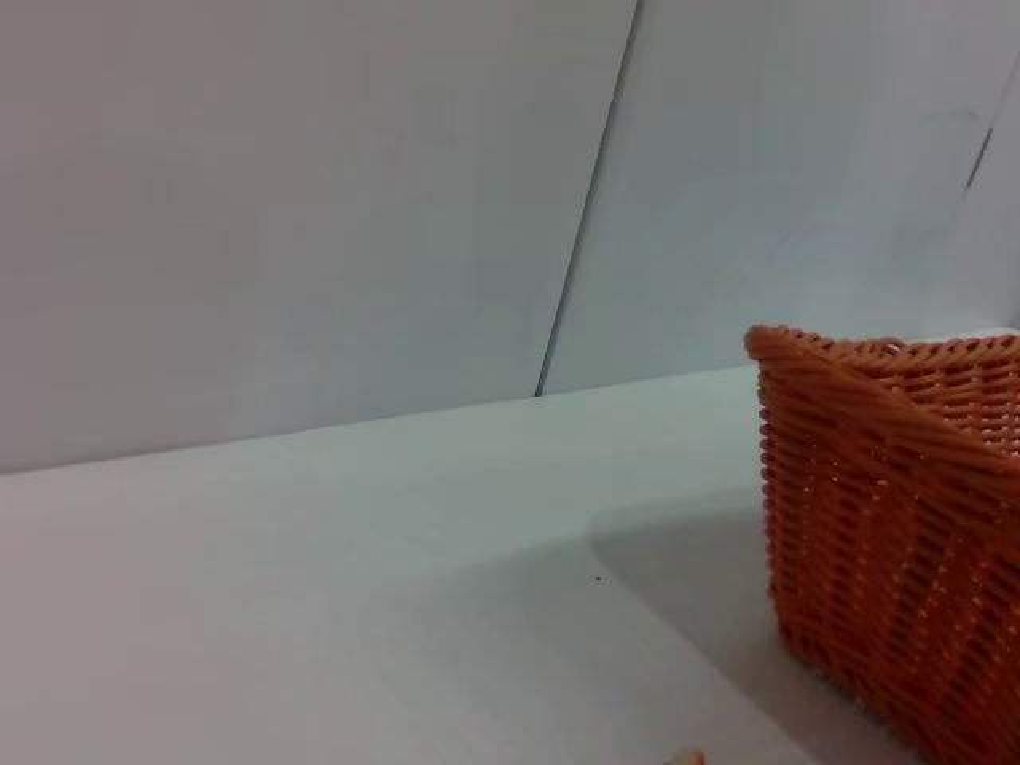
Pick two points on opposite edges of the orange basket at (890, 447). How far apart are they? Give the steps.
True span ≈ 12.5 cm
Edges: (882, 340), (882, 717)
Apparent span = 717 - 340 = 377 px
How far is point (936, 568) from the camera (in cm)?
24.6
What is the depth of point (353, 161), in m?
0.328
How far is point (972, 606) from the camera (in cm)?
24.0
